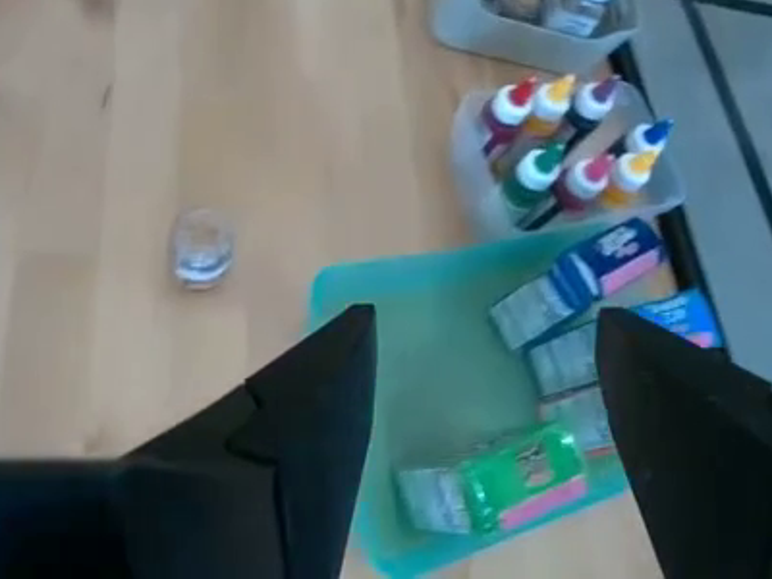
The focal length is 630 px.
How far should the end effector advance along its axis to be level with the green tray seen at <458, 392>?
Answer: about 296 mm
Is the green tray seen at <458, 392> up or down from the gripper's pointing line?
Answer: down
